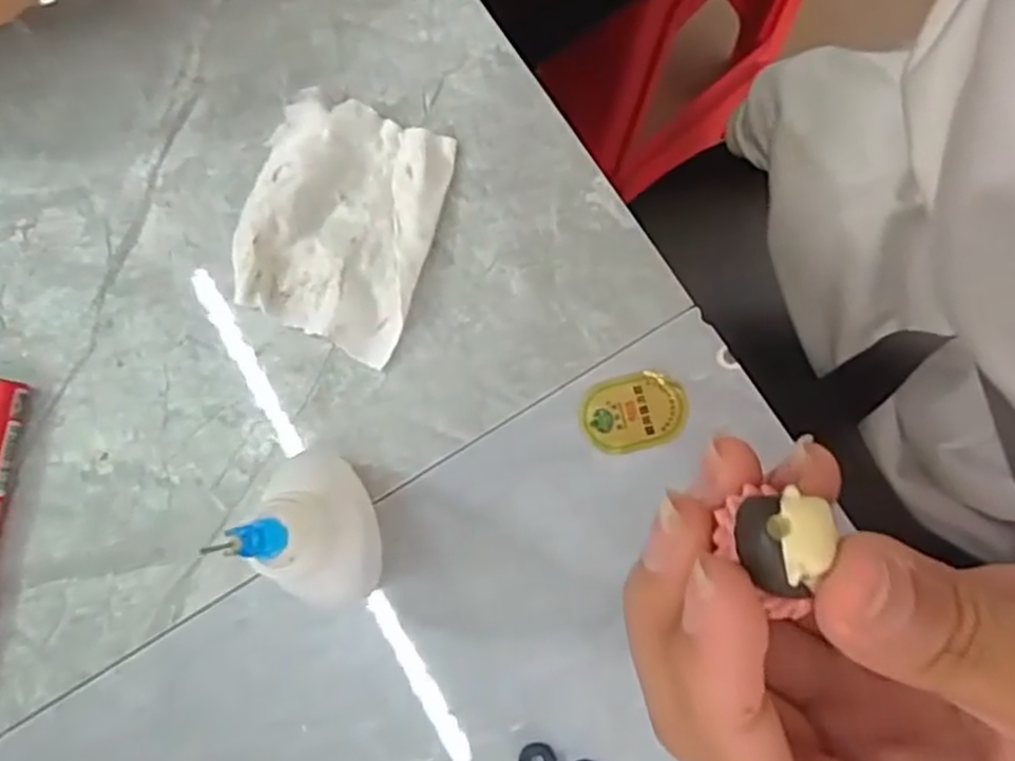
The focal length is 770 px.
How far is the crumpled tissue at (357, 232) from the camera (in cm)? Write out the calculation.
Endpoints: (372, 107), (288, 327)
Physical size ≈ 6.3 cm
Apparent size = √((372 - 288)² + (327 - 107)²) = 235 px
Distance from the camera = focal length · physical size / apparent size = 770 · 6.3 / 235 = 20.6 cm
